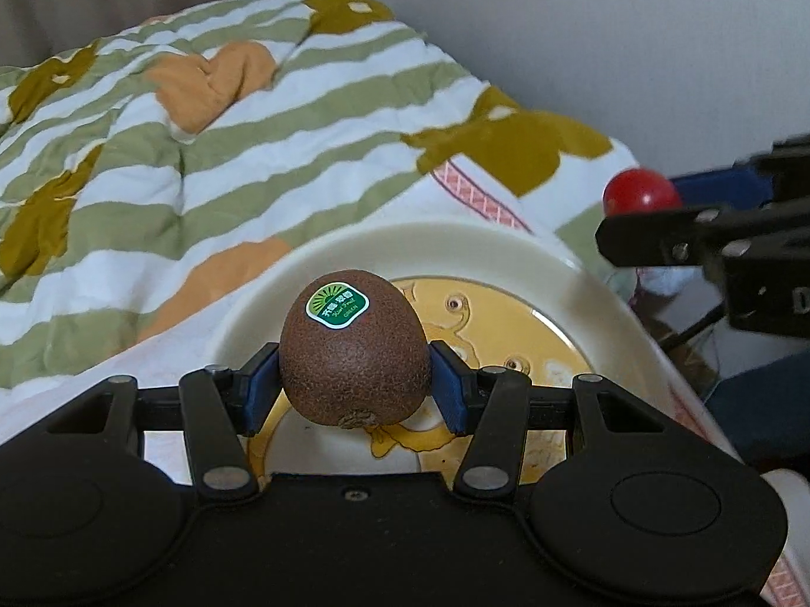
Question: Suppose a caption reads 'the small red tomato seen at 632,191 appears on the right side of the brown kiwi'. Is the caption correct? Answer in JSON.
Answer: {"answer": "yes"}

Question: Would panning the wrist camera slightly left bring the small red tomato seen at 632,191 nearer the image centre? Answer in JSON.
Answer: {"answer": "no"}

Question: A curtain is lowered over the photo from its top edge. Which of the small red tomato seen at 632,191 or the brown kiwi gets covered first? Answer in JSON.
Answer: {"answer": "the small red tomato"}

